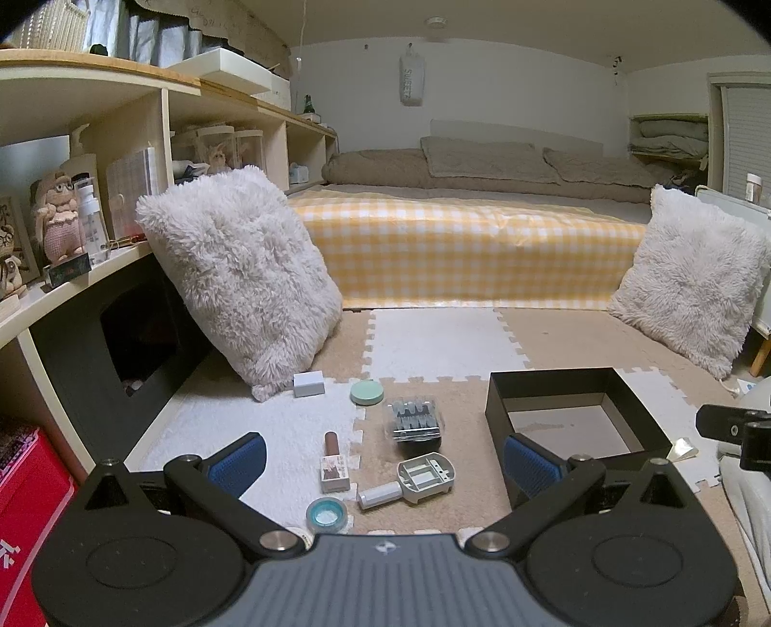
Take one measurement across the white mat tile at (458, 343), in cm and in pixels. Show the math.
Physical size: about 28.4 cm
Edges: (368, 346), (514, 342)
Size in pixels = sqrt((514 - 368)^2 + (346 - 342)^2) = 146 px
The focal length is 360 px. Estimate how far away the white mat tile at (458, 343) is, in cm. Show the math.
Distance = focal length * physical size / size in pixels = 360 * 28.4 / 146 = 70.0 cm
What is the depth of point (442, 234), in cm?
71.8
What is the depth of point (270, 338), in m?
0.54
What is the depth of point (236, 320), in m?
0.48
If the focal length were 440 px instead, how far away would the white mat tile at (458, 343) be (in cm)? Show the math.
Distance = focal length * physical size / size in pixels = 440 * 28.4 / 146 = 85.6 cm
